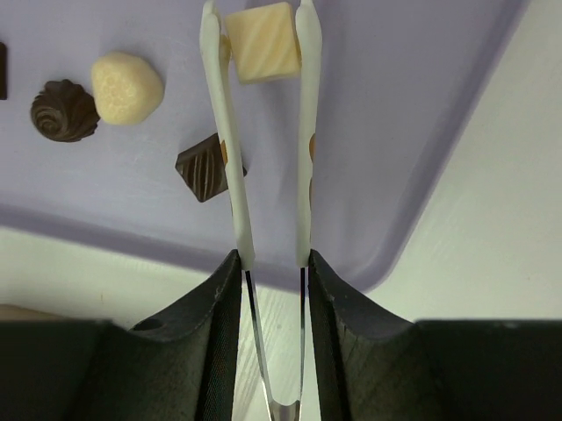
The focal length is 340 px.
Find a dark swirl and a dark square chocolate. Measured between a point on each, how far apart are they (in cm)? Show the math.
Dark swirl: pixel (64, 110), depth ≈ 15.4 cm
Dark square chocolate: pixel (203, 171), depth ≈ 16.6 cm
Offset in the image plane ≈ 6.6 cm
Depth offset = 16.6 - 15.4 = 1.2 cm
Total distance = √(offset in the image plane² + depth offset²) = √(6.6² + 1.2²) = 6.7 cm
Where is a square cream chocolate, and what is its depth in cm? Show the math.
Pixel: (264, 39)
Opposite edges: (231, 50), (296, 37)
Apparent size = √((296 - 231)² + (50 - 37)²) = 66 px
Actual size ≈ 2.4 cm
Depth = focal length · actual size / apparent size = 340 · 2.4 / 66 = 12.4 cm
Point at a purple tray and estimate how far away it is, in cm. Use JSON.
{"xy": [395, 115], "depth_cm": 16.6}
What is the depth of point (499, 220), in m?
0.194
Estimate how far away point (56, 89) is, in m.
0.157
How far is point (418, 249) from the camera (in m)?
0.204
